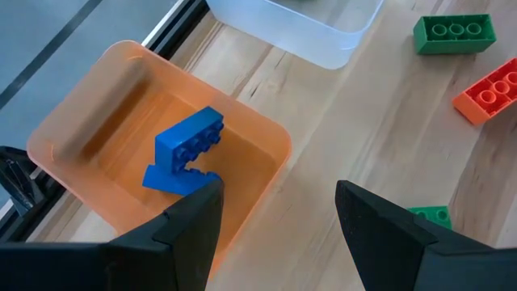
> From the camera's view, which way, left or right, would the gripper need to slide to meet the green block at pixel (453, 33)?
right
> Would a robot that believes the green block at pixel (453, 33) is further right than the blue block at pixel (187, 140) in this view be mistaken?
no
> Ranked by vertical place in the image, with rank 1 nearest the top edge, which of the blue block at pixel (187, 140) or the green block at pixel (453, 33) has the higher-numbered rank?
the blue block
